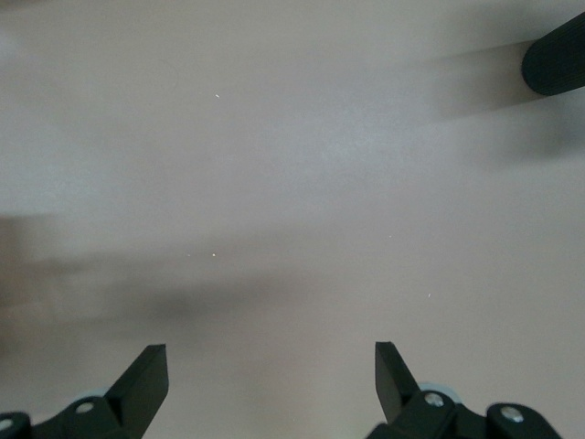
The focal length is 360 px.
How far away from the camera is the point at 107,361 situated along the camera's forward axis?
66.3 cm

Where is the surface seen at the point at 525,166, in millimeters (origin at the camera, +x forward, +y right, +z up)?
(606, 398, 93)

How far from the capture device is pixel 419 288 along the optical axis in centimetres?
63.4

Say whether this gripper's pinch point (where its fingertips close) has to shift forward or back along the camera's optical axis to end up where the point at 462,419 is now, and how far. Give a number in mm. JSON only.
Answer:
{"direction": "back", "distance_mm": 62}

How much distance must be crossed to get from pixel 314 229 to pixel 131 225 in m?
0.330

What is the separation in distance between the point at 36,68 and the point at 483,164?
793mm

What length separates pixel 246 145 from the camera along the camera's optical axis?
61.5 cm

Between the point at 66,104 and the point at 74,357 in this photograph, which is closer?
the point at 66,104

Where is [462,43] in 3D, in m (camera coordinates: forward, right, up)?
(0.587, 0.282, 0.297)

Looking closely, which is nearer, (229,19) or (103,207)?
(229,19)

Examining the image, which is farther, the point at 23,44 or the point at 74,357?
the point at 74,357

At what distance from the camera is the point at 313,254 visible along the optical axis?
632 mm

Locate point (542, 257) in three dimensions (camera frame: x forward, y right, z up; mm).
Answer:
(622, 440, -65)

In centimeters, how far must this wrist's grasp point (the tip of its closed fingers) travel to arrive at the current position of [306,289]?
48.1

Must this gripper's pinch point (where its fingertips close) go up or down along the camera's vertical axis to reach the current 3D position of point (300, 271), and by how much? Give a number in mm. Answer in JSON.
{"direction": "down", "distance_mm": 30}

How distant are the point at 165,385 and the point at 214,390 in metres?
0.560

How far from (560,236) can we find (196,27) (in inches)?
28.62

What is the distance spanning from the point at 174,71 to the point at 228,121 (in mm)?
125

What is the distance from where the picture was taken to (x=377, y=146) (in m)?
0.609

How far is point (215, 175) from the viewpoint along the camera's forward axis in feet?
2.038

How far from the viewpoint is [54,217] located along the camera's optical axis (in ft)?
2.085

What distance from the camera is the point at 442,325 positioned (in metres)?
0.640

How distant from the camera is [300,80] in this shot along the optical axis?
60.0 cm

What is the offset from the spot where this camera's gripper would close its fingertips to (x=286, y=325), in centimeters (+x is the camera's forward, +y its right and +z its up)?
(48.3, -0.4, -13.1)

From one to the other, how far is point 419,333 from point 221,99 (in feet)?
1.790
